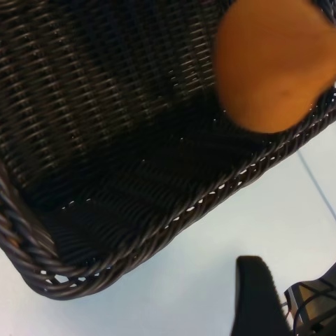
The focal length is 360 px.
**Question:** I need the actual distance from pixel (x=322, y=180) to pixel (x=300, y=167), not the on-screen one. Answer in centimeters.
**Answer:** approx. 5.0 cm

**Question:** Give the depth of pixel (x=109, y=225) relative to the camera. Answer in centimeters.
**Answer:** approx. 21.1 cm

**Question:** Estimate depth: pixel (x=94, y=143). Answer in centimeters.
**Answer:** approx. 25.7 cm

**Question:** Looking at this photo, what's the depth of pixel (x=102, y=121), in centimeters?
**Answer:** approx. 25.9 cm

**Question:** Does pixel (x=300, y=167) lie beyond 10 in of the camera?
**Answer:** yep

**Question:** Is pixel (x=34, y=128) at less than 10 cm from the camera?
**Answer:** nope

